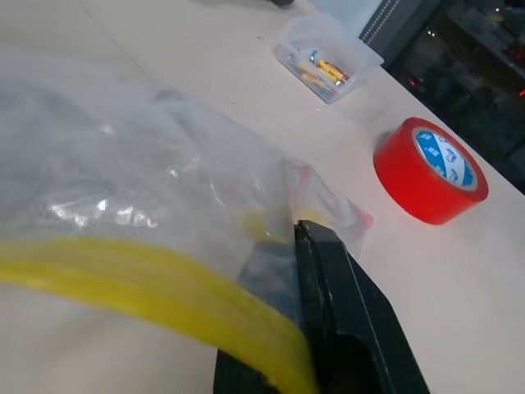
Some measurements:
How wide is the red tape roll at (431, 170), for grasping purposes? (Unit: millimetres) A rough figure will do. Don't use digits.

one hundred three millimetres

Find the distance between the red tape roll at (431, 170) and the camera. (Unit: millimetres) A rough figure will do. Don't use digits.

two hundred ninety-four millimetres

